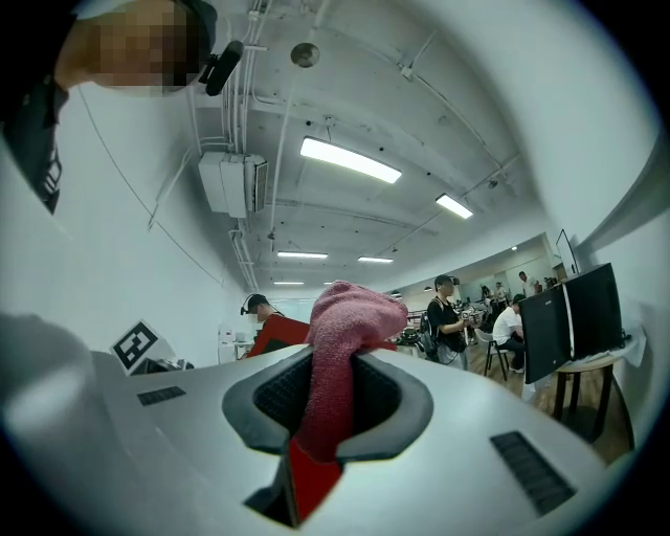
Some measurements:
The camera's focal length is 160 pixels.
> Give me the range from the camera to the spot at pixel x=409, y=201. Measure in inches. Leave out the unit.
117.8
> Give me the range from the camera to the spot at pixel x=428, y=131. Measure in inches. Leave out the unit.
59.3
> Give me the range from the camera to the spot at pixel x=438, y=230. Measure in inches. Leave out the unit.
157.9
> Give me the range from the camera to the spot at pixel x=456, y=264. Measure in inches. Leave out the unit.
155.1
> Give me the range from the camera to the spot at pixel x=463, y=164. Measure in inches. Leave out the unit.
74.7
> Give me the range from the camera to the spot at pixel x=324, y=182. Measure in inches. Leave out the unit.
97.7
